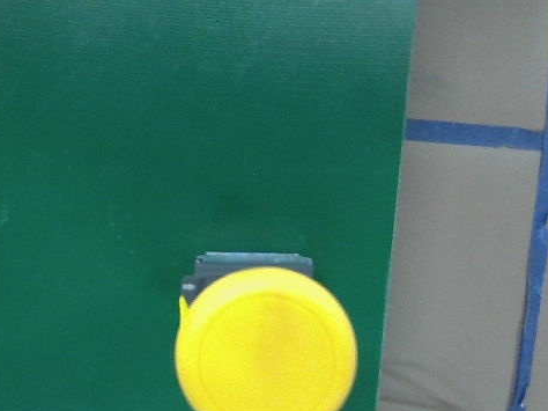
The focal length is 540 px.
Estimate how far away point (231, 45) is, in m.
0.172
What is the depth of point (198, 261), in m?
0.177
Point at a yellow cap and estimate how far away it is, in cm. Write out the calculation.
Location: (265, 353)
Edges: (175, 350), (357, 350)
Apparent span = 357 - 175 = 182 px
Actual span ≈ 4.9 cm
Distance = focal length · actual span / apparent span = 540 · 4.9 / 182 = 14.5 cm
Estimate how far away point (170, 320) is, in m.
0.183
